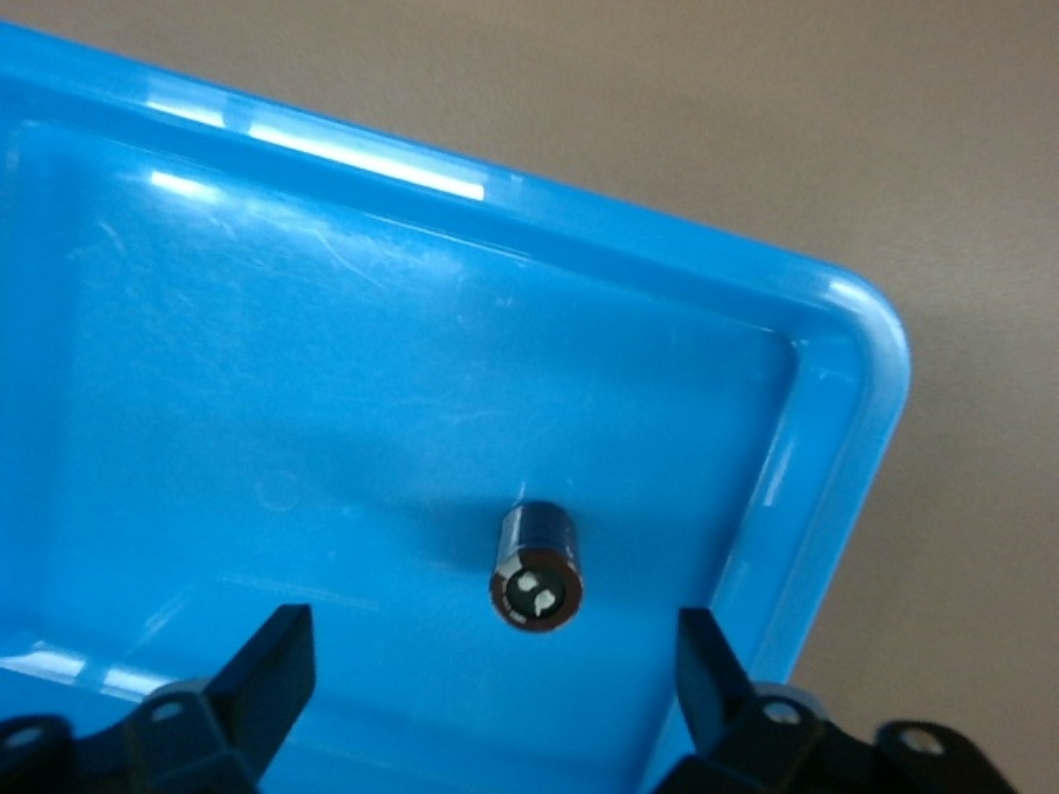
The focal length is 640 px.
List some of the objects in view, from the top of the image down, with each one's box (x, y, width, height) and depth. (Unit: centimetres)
- blue plastic tray: [0, 26, 908, 768]; 23.1 cm
- small dark cylinder: [490, 501, 92, 131]; 20.4 cm

